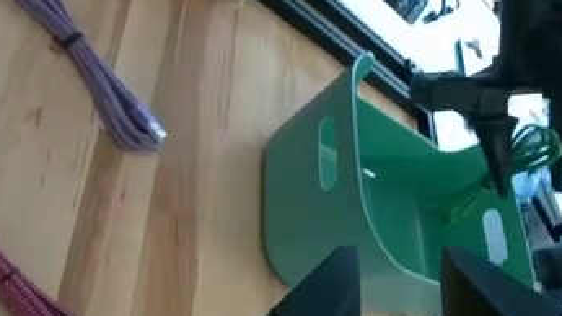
Operator: I want to know how far pixel column 80, row 38 is from the camera. Measure in inches. A rough figure will do.
Robot: 15 inches
Operator: Camera-to-pixel column 328, row 80 range? Measure in inches. A rough figure will do.
Robot: 23 inches
Operator: How much distance lies between pixel column 274, row 93 and pixel column 51, row 88, point to point? Measure in inches. A rough figure will do.
Robot: 8 inches
Operator: Work out how far pixel column 243, row 72 is from the camera's viewpoint. Measure in inches. A rough figure will do.
Robot: 19 inches
